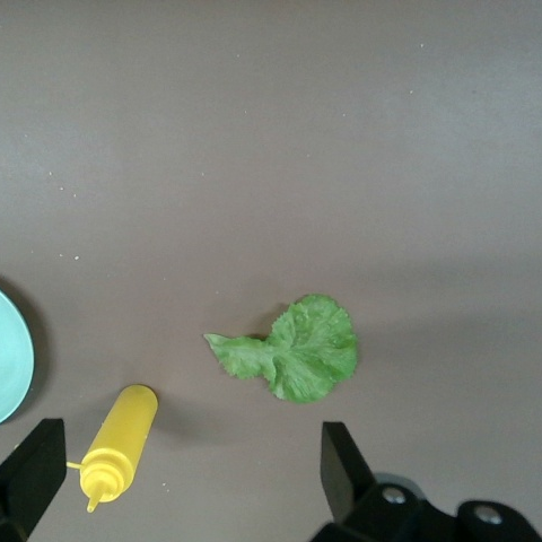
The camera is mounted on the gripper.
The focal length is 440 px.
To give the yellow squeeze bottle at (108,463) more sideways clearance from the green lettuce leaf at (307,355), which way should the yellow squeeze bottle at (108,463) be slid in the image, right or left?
Left.

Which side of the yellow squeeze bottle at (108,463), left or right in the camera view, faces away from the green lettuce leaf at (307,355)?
Left.

